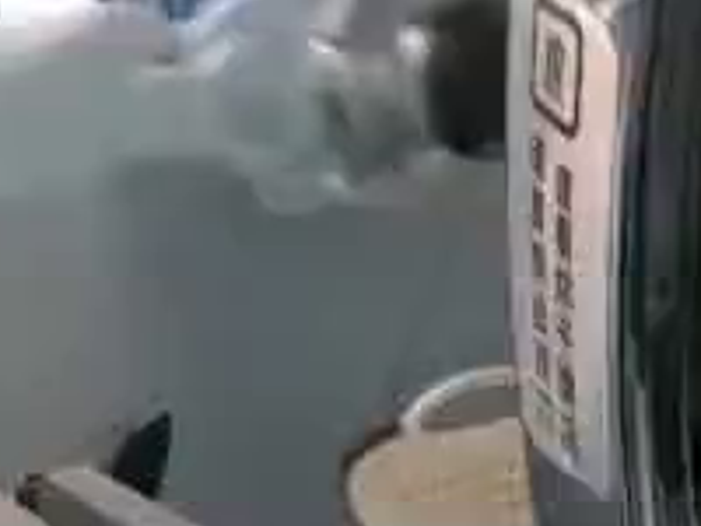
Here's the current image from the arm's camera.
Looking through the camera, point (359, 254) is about 1.98 m away.
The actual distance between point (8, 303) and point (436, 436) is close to 1.07 m.
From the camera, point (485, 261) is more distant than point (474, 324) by 0.27 m.
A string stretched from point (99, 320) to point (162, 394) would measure 0.28 m.
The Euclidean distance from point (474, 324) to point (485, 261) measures 0.29 m.
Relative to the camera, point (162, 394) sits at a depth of 1.46 m.
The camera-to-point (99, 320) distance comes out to 1.69 m.
